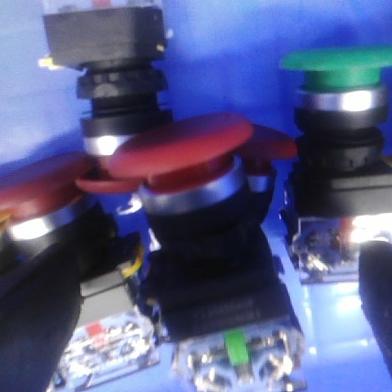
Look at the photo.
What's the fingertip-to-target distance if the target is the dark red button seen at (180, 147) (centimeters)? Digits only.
4.7
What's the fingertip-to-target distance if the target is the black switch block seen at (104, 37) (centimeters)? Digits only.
8.0
